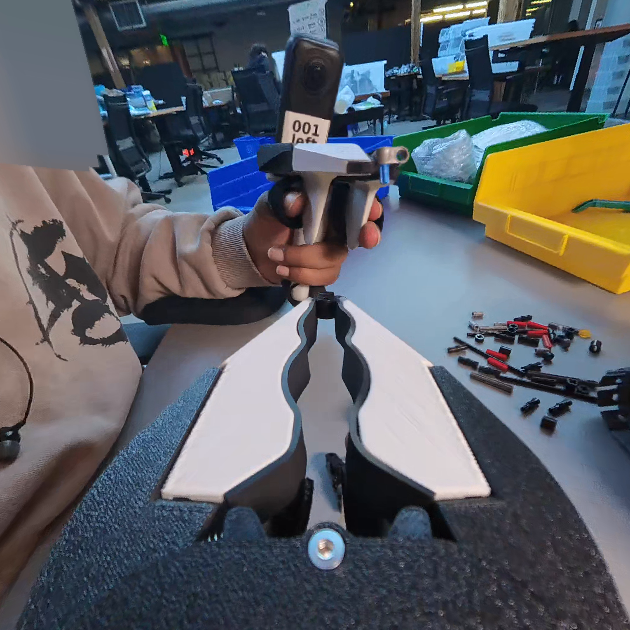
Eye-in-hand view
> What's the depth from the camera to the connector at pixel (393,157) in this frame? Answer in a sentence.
From where the picture was taken, the connector at pixel (393,157) is about 161 millimetres away.
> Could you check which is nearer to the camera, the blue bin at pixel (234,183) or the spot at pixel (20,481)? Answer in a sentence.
Comparing how far the blue bin at pixel (234,183) and the spot at pixel (20,481) are from the camera, the nearer is the spot at pixel (20,481).
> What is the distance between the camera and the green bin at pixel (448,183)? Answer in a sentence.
The camera is separated from the green bin at pixel (448,183) by 522 millimetres.
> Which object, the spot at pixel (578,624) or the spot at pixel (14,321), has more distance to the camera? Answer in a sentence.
Of the spot at pixel (578,624) and the spot at pixel (14,321), the one sitting further away is the spot at pixel (14,321).
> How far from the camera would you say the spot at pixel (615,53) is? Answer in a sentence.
The spot at pixel (615,53) lies at roughly 4390 millimetres from the camera.
